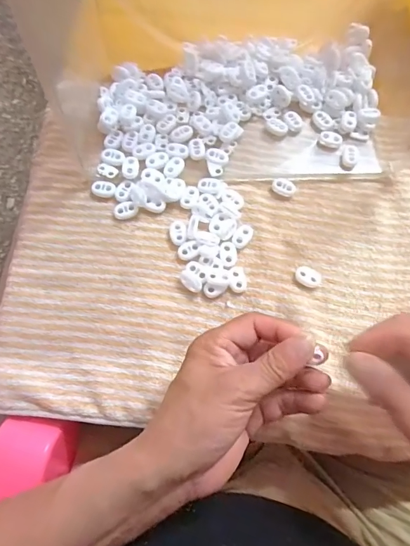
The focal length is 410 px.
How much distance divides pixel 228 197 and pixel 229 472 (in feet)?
0.752

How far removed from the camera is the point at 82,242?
14.64 inches

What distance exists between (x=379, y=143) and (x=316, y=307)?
0.175 m

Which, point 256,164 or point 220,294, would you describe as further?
point 256,164

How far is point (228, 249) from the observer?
36.1 cm

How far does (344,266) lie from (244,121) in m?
0.171

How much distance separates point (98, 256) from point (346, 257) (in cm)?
22.5

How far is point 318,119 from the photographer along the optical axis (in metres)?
0.396

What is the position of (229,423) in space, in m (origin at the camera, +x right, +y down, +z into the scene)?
(0.015, 0.091, 0.246)

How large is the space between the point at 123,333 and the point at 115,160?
6.33 inches

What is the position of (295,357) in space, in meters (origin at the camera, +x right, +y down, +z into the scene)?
(0.058, 0.054, 0.259)

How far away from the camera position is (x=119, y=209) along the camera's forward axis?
37.1 cm

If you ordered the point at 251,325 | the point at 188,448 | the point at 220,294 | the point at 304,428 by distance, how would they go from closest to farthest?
the point at 188,448, the point at 251,325, the point at 304,428, the point at 220,294

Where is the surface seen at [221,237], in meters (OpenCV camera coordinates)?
(0.014, -0.031, 0.362)

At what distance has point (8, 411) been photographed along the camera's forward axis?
330mm

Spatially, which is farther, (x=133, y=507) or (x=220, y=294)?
(x=220, y=294)

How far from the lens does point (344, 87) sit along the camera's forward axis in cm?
39.3

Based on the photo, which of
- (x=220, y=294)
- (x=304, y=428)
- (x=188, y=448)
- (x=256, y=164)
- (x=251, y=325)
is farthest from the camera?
(x=256, y=164)

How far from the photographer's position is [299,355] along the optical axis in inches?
10.23

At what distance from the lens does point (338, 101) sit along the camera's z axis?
1.298 feet

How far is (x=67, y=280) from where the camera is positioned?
14.21 inches

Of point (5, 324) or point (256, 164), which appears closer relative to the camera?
point (5, 324)

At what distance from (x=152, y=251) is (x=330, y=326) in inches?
6.68
